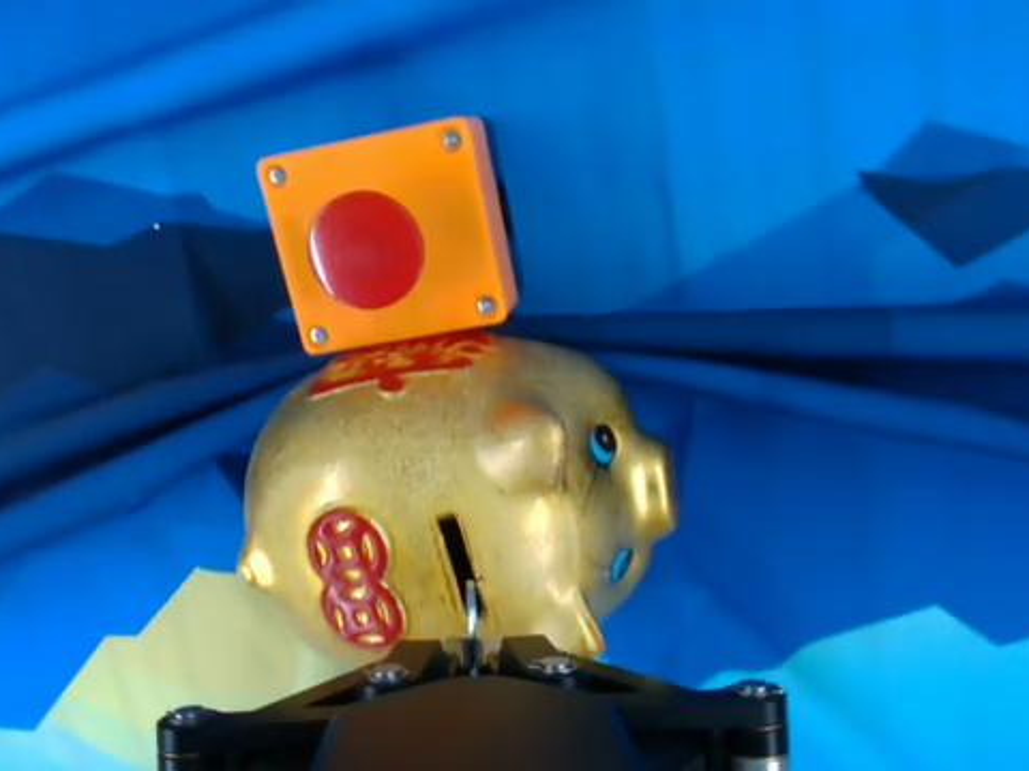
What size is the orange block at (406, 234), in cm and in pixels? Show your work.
Real size ≈ 8.1 cm
Edges: (281, 261), (501, 215)
Size in pixels = √((501 − 281)² + (261 − 215)²) = 225 px
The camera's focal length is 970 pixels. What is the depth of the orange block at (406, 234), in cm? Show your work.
Depth = focal length × real size ÷ size in pixels = 970 × 8.1 ÷ 225 = 34.9 cm
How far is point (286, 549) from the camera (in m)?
0.332
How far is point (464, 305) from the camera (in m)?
0.348
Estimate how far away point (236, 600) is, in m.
0.476
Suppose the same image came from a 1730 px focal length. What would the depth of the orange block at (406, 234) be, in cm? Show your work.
Depth = focal length × real size ÷ size in pixels = 1730 × 8.1 ÷ 225 = 62.3 cm
